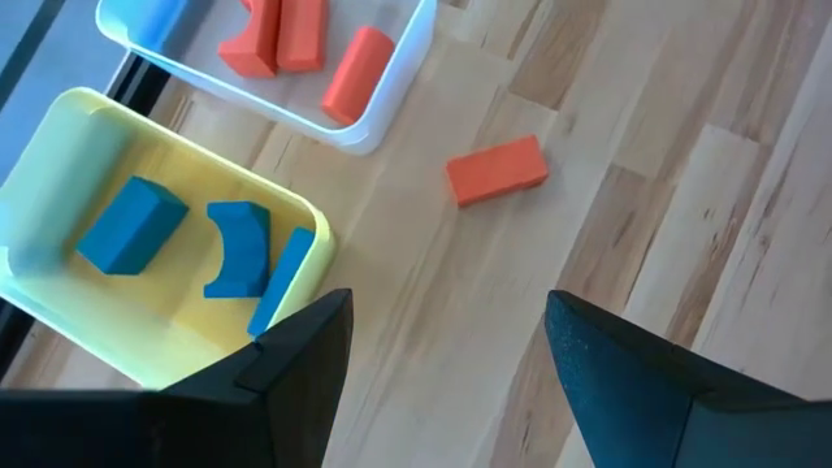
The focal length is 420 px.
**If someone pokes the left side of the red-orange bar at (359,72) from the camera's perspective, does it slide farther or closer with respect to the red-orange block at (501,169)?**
closer

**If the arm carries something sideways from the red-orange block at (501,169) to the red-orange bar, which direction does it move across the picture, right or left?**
left

